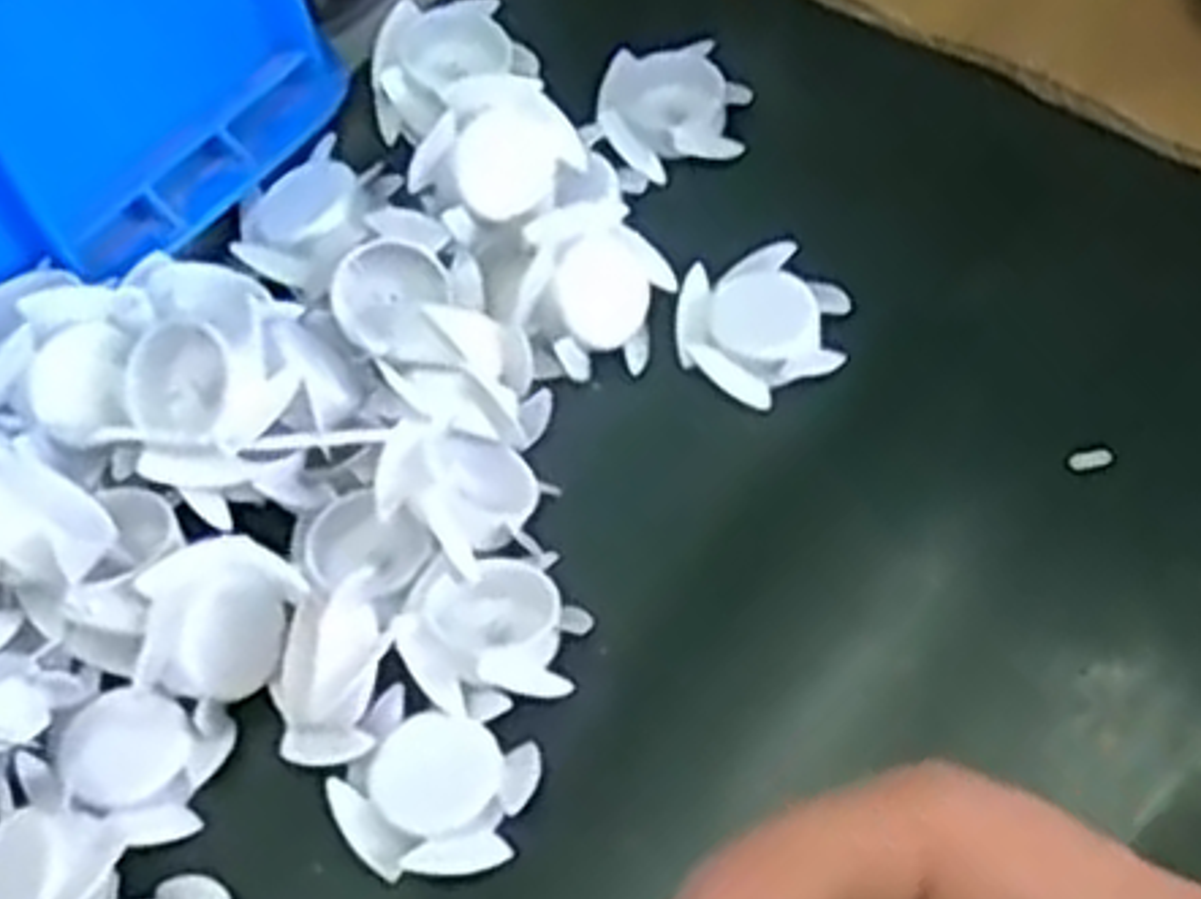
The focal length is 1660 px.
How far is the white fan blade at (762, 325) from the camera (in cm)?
40.9
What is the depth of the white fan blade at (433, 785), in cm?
34.3
